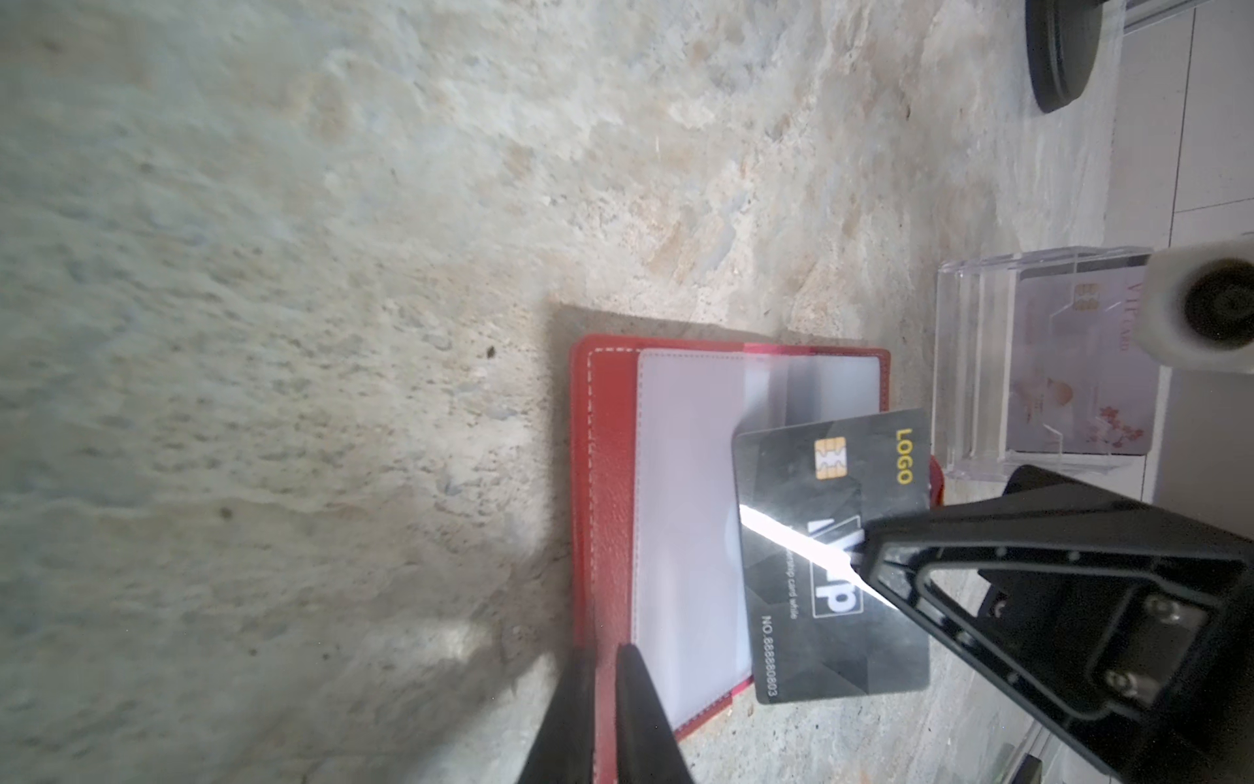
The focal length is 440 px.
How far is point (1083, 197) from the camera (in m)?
0.41
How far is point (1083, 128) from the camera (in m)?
0.39
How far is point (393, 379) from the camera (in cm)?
7.7
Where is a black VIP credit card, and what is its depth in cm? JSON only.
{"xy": [825, 477], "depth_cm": 13.1}
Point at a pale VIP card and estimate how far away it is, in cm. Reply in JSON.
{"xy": [1081, 371], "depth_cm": 21.8}
